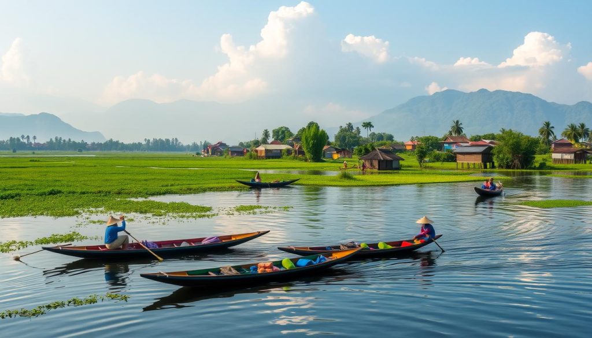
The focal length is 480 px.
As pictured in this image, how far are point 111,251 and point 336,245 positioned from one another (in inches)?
349

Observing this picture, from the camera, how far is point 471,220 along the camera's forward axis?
1109 inches

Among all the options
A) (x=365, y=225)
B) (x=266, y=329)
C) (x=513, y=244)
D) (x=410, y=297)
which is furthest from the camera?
(x=365, y=225)

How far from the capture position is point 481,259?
18.8m

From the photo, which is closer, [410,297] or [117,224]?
[410,297]

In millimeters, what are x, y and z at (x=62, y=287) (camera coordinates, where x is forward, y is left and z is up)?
(15773, 7710, -3907)

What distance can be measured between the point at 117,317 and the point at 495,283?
456 inches

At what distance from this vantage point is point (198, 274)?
15195 millimetres

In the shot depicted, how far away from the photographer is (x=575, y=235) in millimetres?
23297

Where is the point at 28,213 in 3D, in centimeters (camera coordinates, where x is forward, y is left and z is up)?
(3028, 1692, -282)

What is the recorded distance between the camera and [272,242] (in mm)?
22234

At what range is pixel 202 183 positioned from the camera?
172ft

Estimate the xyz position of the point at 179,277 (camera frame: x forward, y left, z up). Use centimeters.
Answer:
(1448, 353, -327)

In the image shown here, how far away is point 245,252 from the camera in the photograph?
66.7 feet

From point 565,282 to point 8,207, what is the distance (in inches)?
1286

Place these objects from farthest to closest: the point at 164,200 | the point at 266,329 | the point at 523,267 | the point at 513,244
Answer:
the point at 164,200
the point at 513,244
the point at 523,267
the point at 266,329

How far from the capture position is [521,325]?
12.1m

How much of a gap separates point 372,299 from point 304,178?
4684 cm

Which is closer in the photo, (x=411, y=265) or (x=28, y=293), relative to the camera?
(x=28, y=293)

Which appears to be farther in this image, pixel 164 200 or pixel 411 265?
pixel 164 200

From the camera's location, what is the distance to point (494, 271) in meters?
17.0

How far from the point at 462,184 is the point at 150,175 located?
1525 inches

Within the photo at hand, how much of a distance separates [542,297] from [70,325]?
13.3m
